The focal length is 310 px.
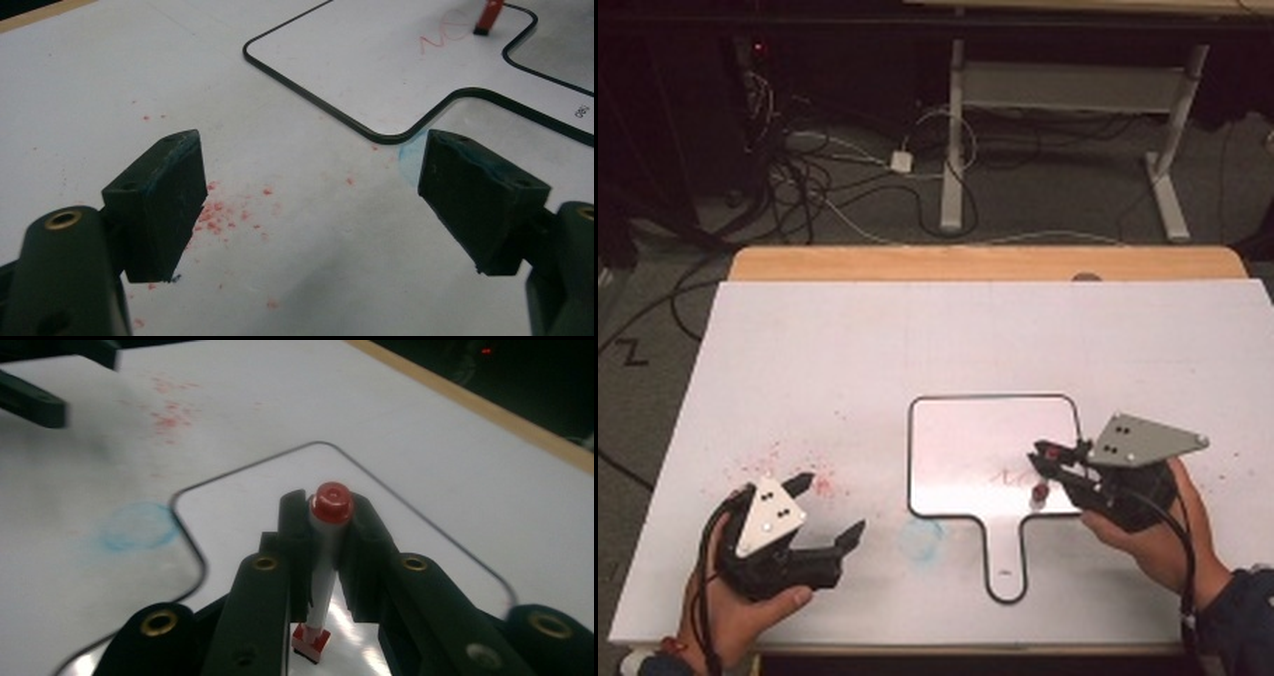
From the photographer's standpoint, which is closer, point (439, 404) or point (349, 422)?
point (349, 422)

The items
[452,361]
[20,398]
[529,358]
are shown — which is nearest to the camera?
[20,398]

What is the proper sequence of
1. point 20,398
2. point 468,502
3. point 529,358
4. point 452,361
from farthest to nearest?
point 452,361
point 529,358
point 468,502
point 20,398

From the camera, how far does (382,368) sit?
1.446 ft

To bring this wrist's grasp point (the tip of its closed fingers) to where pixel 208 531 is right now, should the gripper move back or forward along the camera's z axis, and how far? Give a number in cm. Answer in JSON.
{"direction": "forward", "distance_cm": 9.8}

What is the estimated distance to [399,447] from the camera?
1.018 ft

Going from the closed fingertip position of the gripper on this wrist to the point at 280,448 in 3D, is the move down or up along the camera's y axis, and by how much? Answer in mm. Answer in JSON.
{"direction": "up", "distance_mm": 62}

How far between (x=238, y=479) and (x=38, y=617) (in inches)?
5.92

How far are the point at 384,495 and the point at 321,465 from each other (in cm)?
6.1

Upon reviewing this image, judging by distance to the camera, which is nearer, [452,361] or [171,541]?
[171,541]

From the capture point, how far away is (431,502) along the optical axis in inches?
10.15

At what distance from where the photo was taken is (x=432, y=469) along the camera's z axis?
28.9 centimetres

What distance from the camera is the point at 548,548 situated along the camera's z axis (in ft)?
0.775

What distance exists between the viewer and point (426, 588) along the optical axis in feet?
0.205

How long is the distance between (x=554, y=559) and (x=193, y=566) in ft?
0.868

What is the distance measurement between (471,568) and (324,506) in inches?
6.95

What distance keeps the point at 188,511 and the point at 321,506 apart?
0.526 ft

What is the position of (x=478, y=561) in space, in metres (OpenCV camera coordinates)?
(0.130, 0.039, 0.216)

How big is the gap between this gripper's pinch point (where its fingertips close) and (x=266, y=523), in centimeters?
11.2

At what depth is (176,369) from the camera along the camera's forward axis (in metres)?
0.370

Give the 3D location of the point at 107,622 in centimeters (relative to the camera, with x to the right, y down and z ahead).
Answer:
(-10.4, 6.3, 16.6)

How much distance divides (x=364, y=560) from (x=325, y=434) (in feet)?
0.823

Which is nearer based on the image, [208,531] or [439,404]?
[208,531]

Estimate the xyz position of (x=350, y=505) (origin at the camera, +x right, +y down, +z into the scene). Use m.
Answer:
(0.015, -0.001, 0.086)

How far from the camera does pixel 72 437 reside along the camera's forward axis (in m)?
0.267

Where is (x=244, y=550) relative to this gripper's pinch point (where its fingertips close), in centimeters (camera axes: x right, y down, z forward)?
(-4.3, 2.2, 8.9)

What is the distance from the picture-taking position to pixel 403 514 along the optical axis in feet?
0.790
